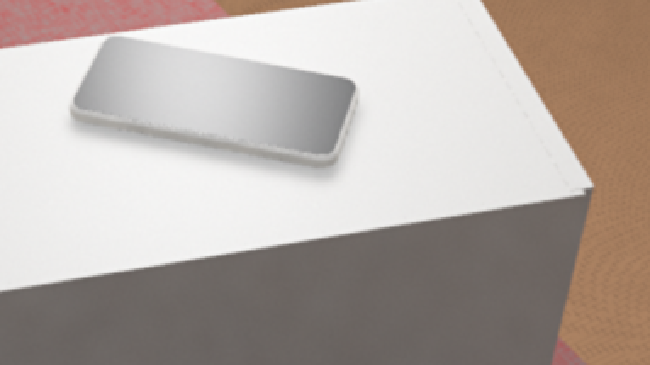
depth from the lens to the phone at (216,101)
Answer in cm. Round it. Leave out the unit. 86
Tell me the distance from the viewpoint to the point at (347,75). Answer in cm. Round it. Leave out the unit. 89
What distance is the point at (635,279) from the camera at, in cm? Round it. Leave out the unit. 256
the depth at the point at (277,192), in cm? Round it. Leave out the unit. 82
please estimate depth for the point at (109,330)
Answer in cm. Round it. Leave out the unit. 80
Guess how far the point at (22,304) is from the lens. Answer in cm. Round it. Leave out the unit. 77
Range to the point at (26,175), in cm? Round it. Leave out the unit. 82
